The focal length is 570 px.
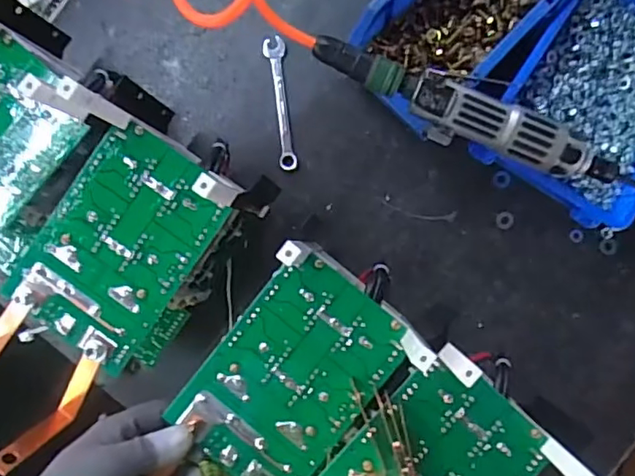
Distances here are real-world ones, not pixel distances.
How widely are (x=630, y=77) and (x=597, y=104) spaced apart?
0.038 metres

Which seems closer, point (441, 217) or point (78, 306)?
point (78, 306)

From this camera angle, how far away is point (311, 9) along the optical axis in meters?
0.552

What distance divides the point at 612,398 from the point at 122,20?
1.956 ft

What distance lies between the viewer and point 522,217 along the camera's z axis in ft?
1.772

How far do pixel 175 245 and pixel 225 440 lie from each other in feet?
0.489

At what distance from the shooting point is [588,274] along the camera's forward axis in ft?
1.756

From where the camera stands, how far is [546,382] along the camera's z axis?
0.524 metres

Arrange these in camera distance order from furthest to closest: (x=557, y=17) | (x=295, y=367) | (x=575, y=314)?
(x=575, y=314) → (x=557, y=17) → (x=295, y=367)

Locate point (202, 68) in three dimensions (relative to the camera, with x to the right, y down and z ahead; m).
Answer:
(-0.114, -0.169, 0.563)

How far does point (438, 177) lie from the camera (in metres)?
0.546

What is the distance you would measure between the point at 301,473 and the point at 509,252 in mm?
280

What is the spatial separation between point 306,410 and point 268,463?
4.8 centimetres

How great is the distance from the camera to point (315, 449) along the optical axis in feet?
1.359

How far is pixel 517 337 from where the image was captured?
53.2 centimetres

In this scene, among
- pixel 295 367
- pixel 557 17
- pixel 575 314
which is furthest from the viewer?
pixel 575 314

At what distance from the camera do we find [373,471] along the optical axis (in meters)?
0.412

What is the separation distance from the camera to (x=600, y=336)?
53.1 cm

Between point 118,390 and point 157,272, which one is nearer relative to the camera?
point 157,272

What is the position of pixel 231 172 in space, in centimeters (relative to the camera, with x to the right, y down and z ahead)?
(-8.4, -6.4, 55.3)

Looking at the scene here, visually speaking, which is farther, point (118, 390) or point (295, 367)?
point (118, 390)

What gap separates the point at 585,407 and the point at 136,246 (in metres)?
0.422

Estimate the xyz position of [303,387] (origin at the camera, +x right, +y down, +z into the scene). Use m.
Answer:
(-0.010, 0.110, 0.417)
